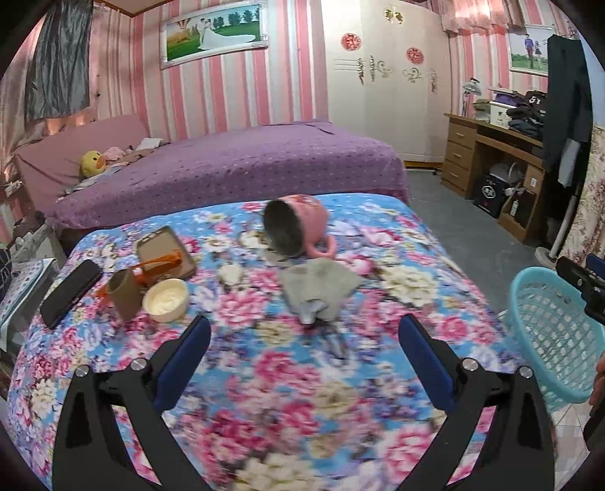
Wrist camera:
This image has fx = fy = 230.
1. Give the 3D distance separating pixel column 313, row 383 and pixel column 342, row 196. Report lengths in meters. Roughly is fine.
Around 0.35 m.
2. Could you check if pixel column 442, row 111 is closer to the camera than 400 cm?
yes
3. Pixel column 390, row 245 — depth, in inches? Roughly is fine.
Its depth is about 12 in.
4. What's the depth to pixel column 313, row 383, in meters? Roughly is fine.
Somewhere near 0.17 m.
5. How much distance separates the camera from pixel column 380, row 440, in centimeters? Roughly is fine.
It's roughly 12 cm from the lens.
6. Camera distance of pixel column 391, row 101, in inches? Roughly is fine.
Depth: 78 in.
